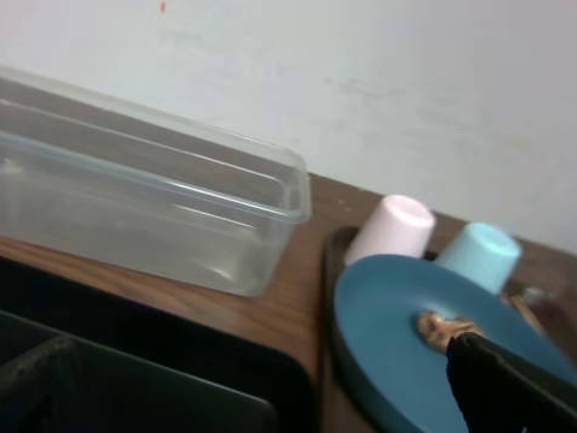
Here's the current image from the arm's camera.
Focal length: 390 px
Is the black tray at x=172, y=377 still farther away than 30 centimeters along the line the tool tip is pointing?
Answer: no
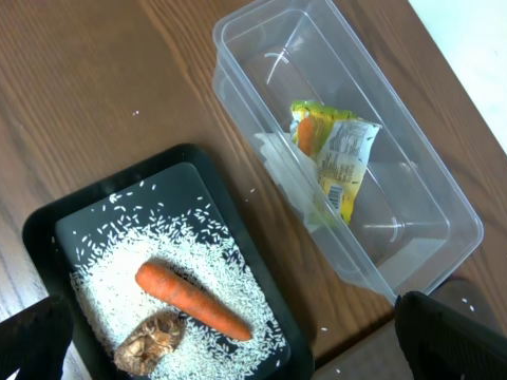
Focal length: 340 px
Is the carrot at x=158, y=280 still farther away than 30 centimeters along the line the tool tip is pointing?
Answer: no
